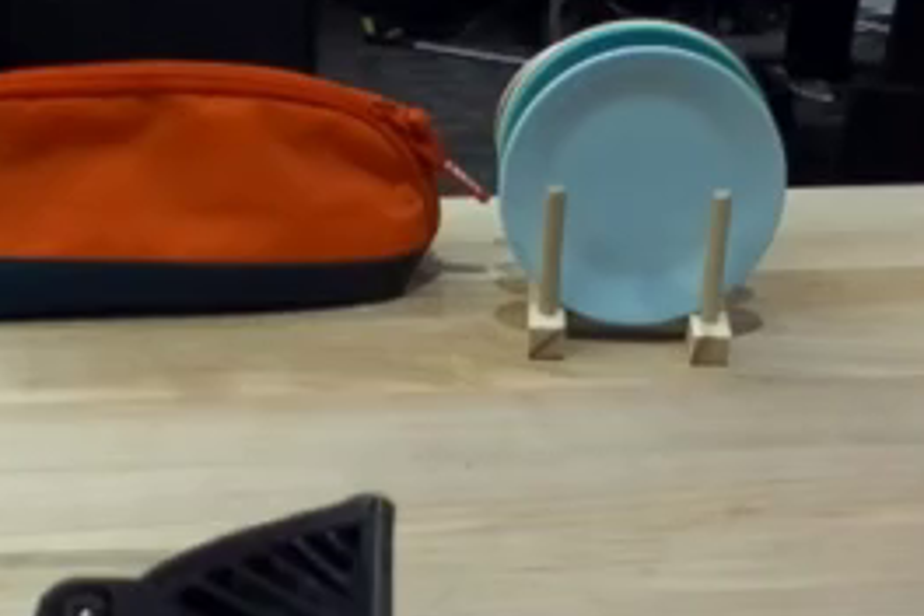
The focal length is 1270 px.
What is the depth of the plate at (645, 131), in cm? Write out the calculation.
Actual size ≈ 11.2 cm
Edge pixels: (502, 185), (782, 185)
Apparent size = 782 − 502 = 280 px
Distance = focal length × actual size / apparent size = 1270 × 11.2 / 280 = 50.8 cm
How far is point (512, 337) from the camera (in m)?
0.558
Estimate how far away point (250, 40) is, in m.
1.489
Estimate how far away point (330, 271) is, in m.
0.569
